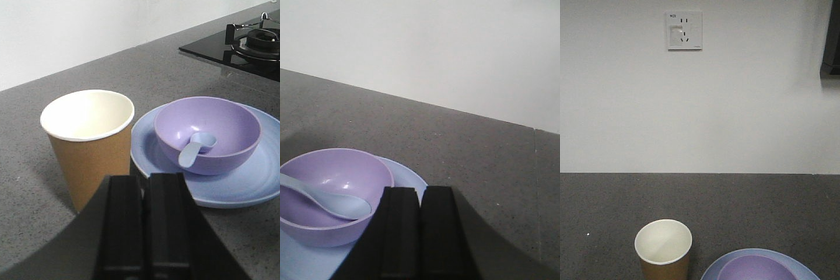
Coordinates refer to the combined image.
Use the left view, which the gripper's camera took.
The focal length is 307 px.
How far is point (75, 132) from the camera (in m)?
0.338
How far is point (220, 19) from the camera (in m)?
1.028
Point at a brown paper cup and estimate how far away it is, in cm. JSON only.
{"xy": [89, 145], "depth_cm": 26.9}
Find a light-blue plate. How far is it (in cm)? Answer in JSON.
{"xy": [274, 162], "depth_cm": 40.3}
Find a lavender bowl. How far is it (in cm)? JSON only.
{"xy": [231, 128], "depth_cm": 43.5}
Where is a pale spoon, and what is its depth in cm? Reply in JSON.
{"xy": [194, 148], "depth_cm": 33.2}
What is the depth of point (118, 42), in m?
0.792
